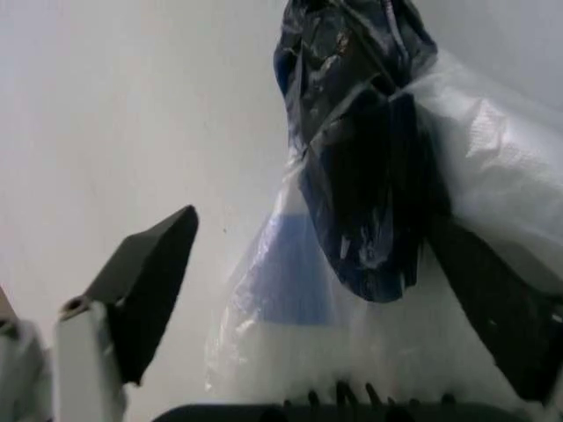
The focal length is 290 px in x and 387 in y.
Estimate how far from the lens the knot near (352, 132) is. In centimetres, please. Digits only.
10.4
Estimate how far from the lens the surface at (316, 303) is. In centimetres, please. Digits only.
16.5
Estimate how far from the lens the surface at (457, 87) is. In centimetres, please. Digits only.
10.3
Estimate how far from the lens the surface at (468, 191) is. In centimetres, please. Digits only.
10.1
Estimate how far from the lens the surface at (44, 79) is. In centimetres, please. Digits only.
29.1
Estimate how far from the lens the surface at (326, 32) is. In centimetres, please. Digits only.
11.2
